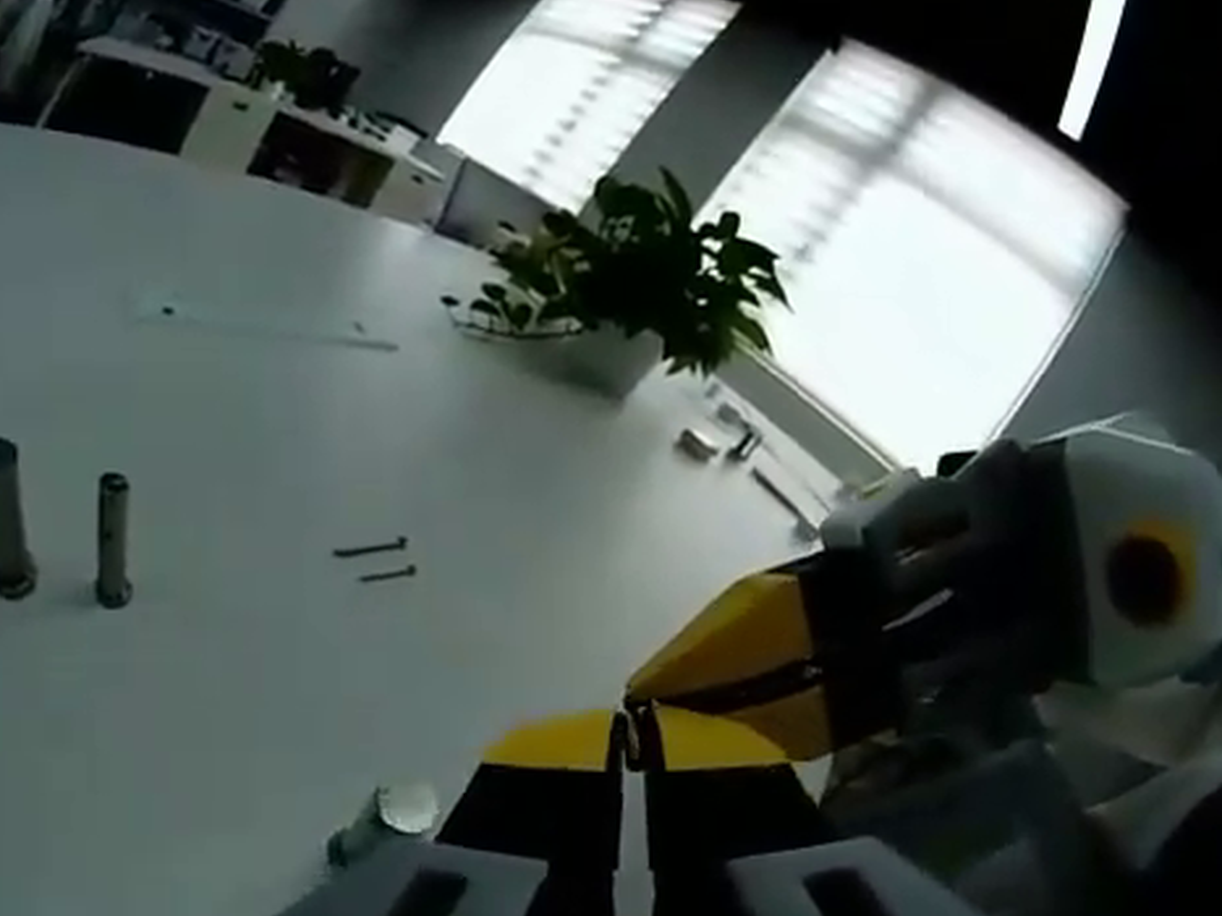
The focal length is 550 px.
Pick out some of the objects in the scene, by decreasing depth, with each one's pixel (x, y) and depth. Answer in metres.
- white cabinet: [409, 194], 2.824 m
- green potted plant: [281, 69], 2.014 m
- white cabinet: [228, 129], 1.754 m
- green potted plant: [631, 283], 0.818 m
- silver metal cylinder: [409, 810], 0.129 m

